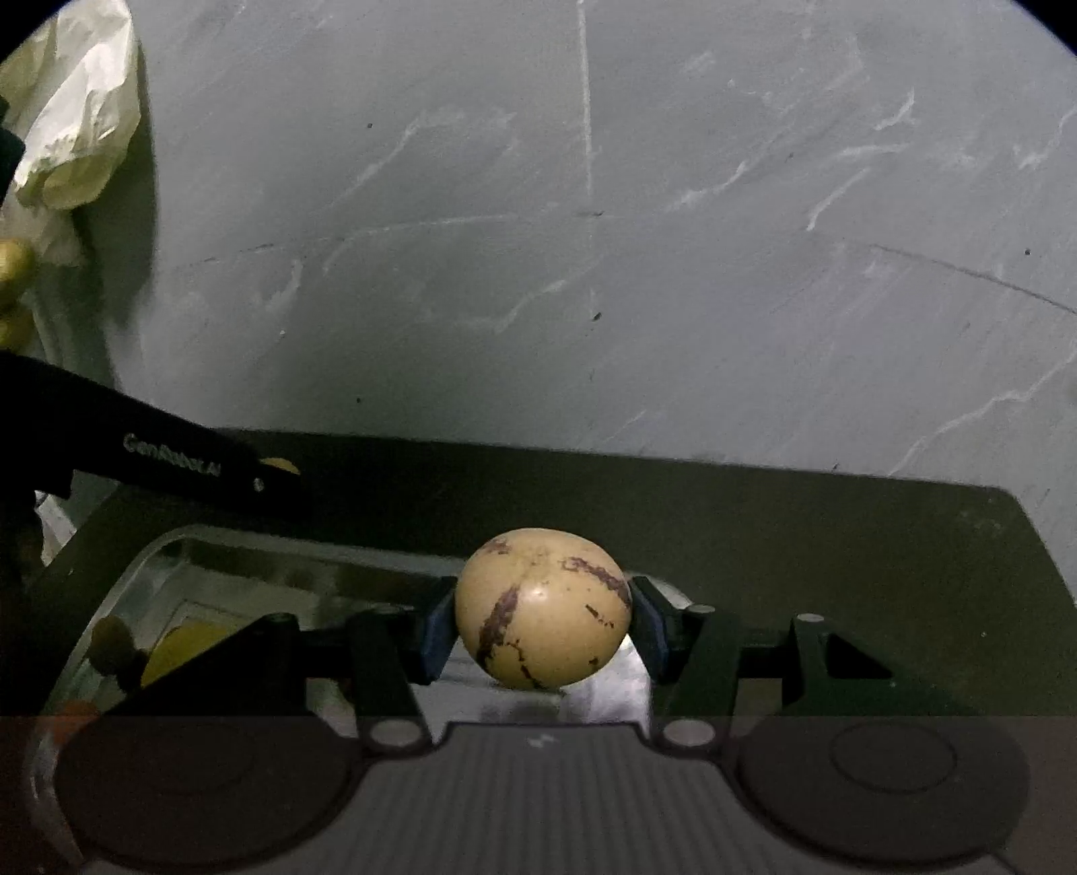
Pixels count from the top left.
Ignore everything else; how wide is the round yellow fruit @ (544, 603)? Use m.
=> 0.043
